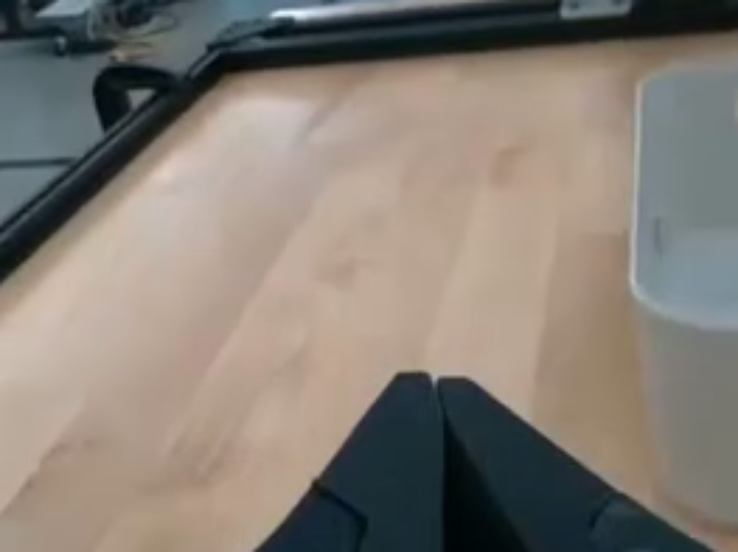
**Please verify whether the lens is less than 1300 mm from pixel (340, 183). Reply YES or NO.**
YES

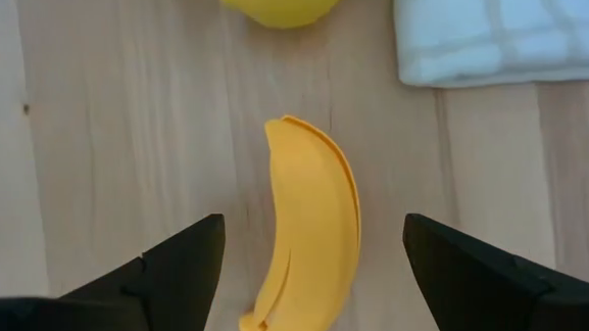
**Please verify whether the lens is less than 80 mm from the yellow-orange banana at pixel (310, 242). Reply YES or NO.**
NO

